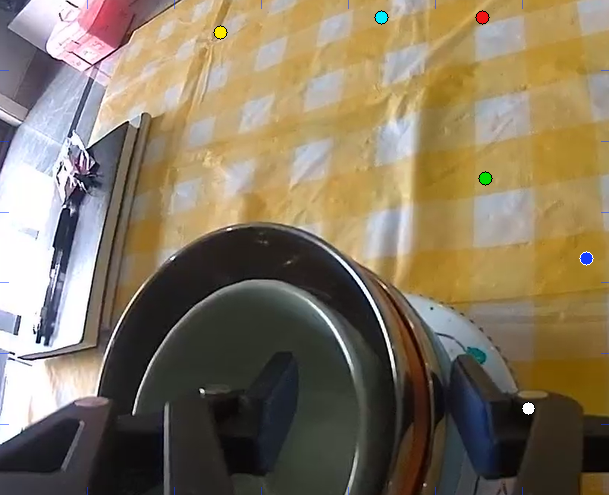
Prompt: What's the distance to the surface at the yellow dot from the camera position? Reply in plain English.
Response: The distance from the camera to the surface at the yellow dot is 49.4 centimeters.

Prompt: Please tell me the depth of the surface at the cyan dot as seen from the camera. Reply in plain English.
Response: The camera's distance to the surface at the cyan dot comes out to 36.0 centimeters.

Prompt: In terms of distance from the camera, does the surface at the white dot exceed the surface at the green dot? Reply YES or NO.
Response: NO.

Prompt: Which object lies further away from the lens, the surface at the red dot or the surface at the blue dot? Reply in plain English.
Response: From the camera's viewpoint, the farther of the surface at the red dot and the surface at the blue dot is the surface at the red dot.

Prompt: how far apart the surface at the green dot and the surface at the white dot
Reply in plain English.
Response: The segment joining the surface at the green dot and the surface at the white dot has a length of 19.5 centimeters.

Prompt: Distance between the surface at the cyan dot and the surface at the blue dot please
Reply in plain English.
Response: A string stretched from the surface at the cyan dot to the surface at the blue dot would measure 22.4 centimeters.

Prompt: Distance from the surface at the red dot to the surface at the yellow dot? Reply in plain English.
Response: As the crow flies, the surface at the yellow dot to the surface at the red dot is 27.1 centimeters.

